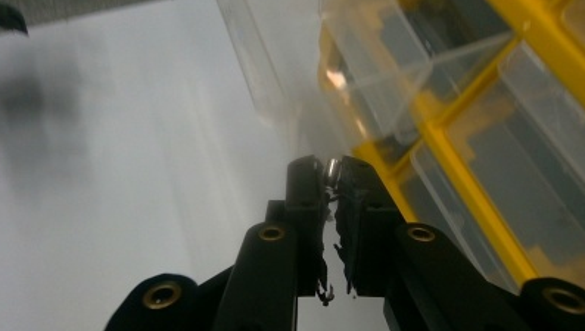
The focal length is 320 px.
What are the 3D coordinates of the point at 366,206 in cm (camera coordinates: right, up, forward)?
(1.8, -1.0, 7.7)

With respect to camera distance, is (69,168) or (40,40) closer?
(69,168)

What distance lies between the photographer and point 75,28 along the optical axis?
0.393 metres

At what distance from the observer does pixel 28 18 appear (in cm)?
119.8

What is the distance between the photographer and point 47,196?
311 millimetres

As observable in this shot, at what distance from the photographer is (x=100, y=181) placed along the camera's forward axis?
0.319 meters

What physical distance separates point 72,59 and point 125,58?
60 millimetres

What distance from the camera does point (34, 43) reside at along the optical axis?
38.1 cm

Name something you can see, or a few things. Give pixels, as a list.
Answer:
- clear drawer (279, 59)

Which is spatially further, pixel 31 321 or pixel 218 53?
pixel 218 53

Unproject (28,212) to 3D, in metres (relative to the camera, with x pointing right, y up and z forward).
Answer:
(-0.250, -0.045, 0.303)

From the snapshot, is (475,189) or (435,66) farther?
(475,189)

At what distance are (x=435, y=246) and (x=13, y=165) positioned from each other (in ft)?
1.312

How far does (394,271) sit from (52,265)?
0.326 metres

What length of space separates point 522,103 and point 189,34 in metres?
0.369

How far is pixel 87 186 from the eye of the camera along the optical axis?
1.039 feet

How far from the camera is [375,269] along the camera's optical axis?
0.258 feet

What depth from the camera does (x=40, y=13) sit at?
1.206 metres
